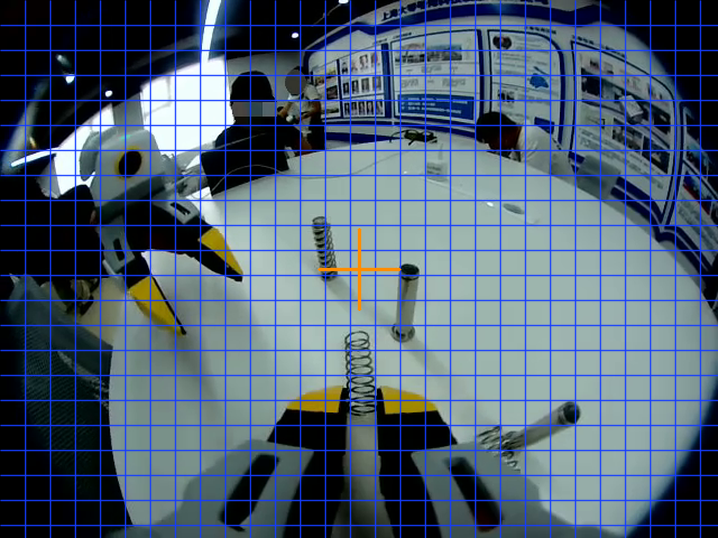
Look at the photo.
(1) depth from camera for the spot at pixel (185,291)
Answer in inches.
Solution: 8.2
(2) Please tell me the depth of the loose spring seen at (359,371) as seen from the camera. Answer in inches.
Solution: 5.6
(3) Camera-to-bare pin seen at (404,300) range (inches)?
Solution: 5.3
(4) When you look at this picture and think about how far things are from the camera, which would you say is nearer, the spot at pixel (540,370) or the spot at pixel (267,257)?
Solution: spot at pixel (540,370)
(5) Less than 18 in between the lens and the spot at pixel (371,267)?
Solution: yes
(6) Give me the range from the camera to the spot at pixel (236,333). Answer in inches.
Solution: 6.6
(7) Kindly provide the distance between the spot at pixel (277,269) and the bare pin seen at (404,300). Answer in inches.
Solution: 5.8
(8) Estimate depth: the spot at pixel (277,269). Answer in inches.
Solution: 9.1
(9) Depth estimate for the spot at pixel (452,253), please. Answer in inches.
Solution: 9.3
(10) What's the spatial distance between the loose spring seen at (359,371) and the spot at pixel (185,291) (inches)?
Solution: 8.3
